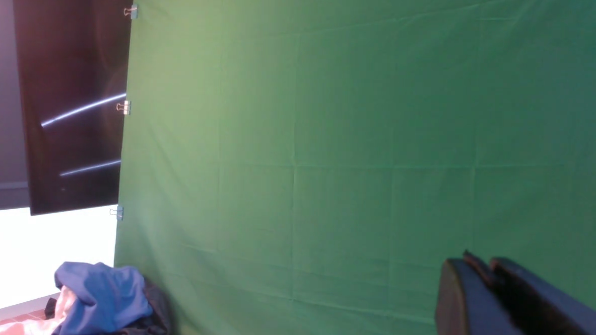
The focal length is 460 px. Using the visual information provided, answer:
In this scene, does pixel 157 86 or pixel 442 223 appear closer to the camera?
pixel 442 223

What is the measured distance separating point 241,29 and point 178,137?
291 mm

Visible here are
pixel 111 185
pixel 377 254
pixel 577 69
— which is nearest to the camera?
pixel 577 69

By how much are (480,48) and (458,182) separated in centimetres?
21.6

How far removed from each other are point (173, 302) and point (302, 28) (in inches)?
26.59

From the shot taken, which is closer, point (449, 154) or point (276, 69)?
point (449, 154)

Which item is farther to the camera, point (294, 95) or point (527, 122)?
point (294, 95)

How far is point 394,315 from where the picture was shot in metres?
0.791

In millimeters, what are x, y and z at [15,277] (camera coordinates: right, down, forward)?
(-697, 273, 1152)

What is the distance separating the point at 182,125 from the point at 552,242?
78.8 centimetres

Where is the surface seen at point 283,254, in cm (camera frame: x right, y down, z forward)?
(-2.9, 17.4, 91.3)

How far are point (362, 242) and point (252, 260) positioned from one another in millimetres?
256

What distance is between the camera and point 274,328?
0.918 meters

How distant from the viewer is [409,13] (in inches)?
30.77

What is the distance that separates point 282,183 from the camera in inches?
36.09

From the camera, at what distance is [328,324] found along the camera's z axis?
0.858 metres

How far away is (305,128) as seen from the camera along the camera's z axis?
0.888m

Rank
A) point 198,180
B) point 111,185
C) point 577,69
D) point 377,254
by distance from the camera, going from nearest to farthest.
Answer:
point 577,69 < point 377,254 < point 198,180 < point 111,185

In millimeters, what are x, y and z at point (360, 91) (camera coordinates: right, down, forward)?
(113, -138, 828)

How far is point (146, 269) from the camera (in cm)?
111.8

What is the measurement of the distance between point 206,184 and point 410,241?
477mm

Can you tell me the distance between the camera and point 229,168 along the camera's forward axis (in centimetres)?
99.0

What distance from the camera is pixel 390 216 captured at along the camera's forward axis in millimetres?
796
